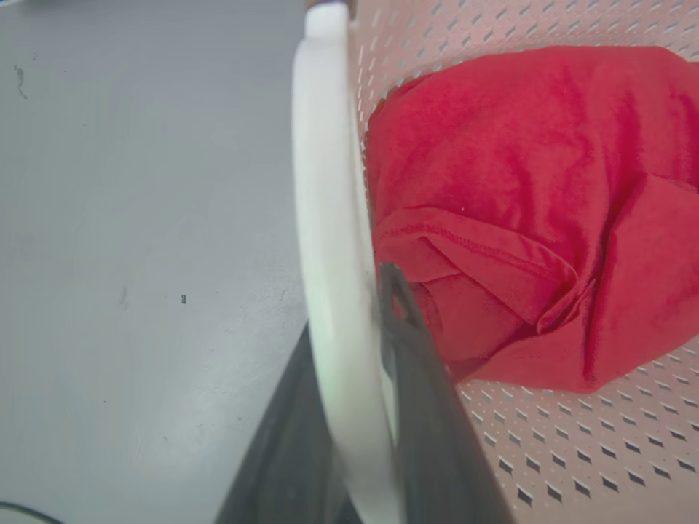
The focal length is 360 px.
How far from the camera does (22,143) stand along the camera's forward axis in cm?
42.1

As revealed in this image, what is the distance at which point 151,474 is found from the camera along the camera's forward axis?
43.6 cm

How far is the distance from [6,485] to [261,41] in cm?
62.6

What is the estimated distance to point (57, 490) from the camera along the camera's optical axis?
0.446 metres

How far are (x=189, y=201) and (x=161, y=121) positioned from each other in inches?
3.83

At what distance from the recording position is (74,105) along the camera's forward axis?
0.416 meters

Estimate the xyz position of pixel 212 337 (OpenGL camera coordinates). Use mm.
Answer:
(-151, -84, -409)

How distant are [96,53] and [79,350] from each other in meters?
0.347

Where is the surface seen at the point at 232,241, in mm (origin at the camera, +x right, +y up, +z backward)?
(-130, 24, -407)

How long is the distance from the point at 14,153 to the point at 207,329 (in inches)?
12.15

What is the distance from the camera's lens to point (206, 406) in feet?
1.398

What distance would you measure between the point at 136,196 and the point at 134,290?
11.0 cm

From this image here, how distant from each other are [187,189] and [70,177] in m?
0.137

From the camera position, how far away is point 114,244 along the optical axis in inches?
16.79

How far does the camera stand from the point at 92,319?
0.431 meters

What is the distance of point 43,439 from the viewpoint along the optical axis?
1.461 ft

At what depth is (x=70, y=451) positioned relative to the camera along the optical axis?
44.5 centimetres

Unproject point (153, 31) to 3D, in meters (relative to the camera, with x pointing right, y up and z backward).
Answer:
(-0.225, 0.265, -0.406)
